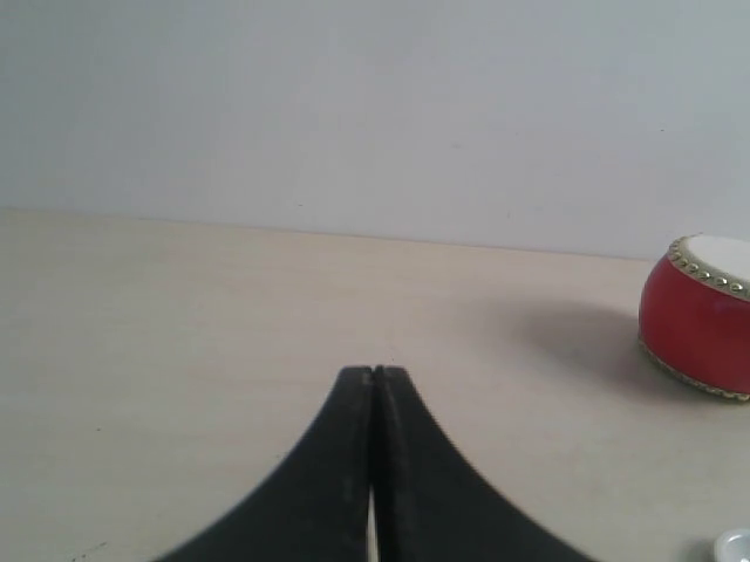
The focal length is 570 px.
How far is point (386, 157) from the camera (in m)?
0.670
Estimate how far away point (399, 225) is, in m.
0.711
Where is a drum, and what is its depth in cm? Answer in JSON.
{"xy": [702, 315], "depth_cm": 46.7}
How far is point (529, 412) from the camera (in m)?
0.443
